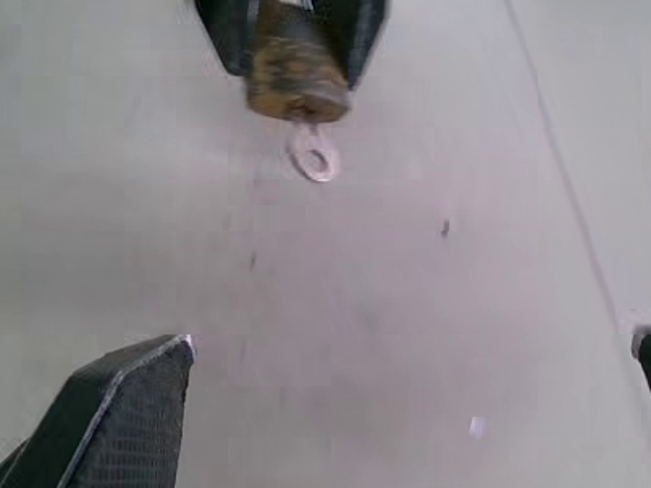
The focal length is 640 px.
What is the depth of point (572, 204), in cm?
30.1
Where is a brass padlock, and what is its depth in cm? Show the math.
Pixel: (296, 81)
Endpoints: (294, 119), (309, 12)
Apparent size = sqrt((309 - 294)**2 + (119 - 12)**2) = 108 px
True size ~ 2.3 cm
Distance from the camera = focal length * true size / apparent size = 640 * 2.3 / 108 = 13.6 cm
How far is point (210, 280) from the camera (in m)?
0.18
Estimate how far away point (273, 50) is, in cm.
12.8
